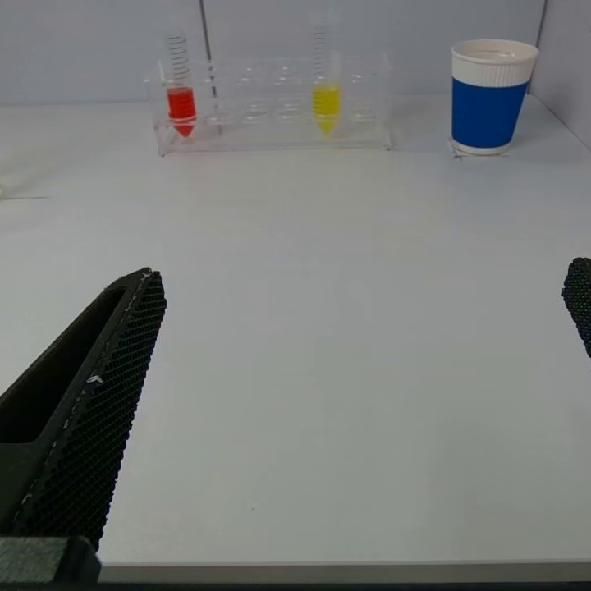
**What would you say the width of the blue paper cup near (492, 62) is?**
around 63 mm

